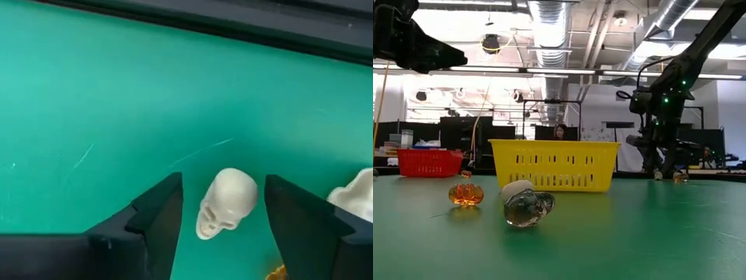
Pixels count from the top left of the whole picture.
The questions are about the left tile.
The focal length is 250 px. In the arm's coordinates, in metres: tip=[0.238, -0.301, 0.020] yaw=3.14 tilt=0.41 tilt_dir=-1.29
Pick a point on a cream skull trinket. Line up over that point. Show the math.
Cream skull trinket: pixel (227, 204)
Going straight down, the gripper lands at: (225, 184)
Offset right in the picture ≈ 0.001 m
Offset up in the picture ≈ -0.008 m
Picture right, in the arm's axes = (cos(yaw), sin(yaw)) = (cos(3.14), sin(3.14)) = (-1.000, 0.002)
Picture up, in the arm's axes = (-sin(yaw), cos(yaw)) = (-0.002, -1.000)
Move = offset right · picture right + offset up · picture up = 0.001 · (-1.000, 0.002) + (-0.008) · (-0.002, -1.000) = (-0.001, 0.008) m
Target = tip + move = (0.238, -0.301) + (-0.001, 0.008) = (0.237, -0.293) m
Length of the move = √((-0.001)² + 0.008²) = 0.008 m
Lined up before the move (within 0.02 m)? 0.008 < 0.02, so yes
